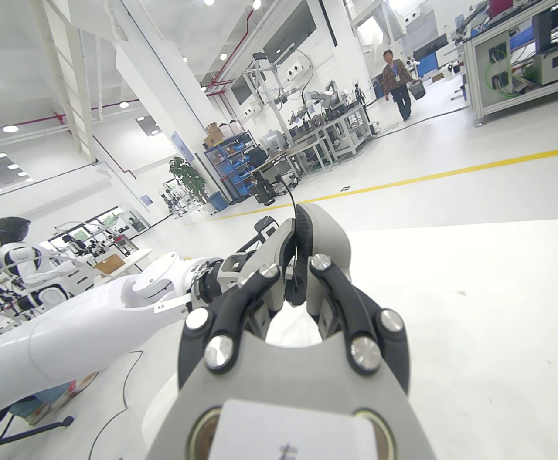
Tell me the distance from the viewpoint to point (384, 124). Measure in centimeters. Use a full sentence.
From the viewpoint of this photo, point (384, 124) is 440.4cm away.
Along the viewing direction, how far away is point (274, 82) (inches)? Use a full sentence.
Relative to the camera, point (274, 82) sits at a depth of 175.2in.
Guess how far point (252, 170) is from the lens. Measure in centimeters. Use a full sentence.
In camera coordinates, point (252, 170) has a depth of 401.3cm.
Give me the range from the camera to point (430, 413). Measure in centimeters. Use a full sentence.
The camera is separated from point (430, 413) by 22.0cm.
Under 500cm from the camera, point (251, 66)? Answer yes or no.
yes
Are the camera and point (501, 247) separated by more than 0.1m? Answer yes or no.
yes
